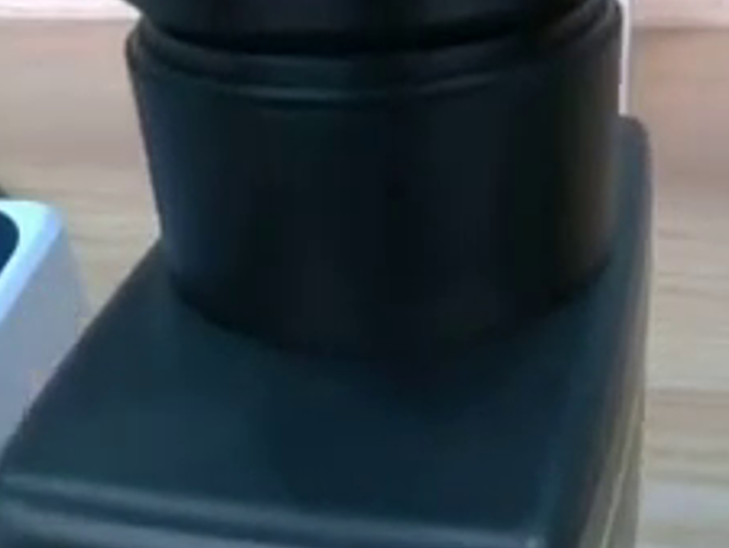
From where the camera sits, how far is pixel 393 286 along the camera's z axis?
67mm

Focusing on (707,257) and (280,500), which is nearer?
(280,500)

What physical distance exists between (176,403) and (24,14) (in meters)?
0.45

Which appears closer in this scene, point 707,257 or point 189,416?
point 189,416

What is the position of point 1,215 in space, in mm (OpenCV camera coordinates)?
(-55, -8, 168)

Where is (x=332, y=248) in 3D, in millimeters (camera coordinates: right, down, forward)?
(-2, -1, 66)

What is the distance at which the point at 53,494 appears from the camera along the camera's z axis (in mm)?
61

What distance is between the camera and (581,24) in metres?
0.07

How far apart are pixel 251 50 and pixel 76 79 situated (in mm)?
369

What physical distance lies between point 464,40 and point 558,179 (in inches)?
0.45

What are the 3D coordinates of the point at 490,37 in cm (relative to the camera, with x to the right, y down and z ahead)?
(0.8, -1.3, 6.3)

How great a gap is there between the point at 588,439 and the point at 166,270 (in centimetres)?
3.4

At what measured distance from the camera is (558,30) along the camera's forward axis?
6.4 cm

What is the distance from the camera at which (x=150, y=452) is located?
6.3 centimetres

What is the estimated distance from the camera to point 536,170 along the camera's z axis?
6.6 cm

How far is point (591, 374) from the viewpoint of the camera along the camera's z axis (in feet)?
0.22

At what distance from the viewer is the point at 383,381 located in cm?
6.7

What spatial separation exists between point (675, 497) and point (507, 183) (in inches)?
6.03

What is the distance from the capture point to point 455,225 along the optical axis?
6.5cm
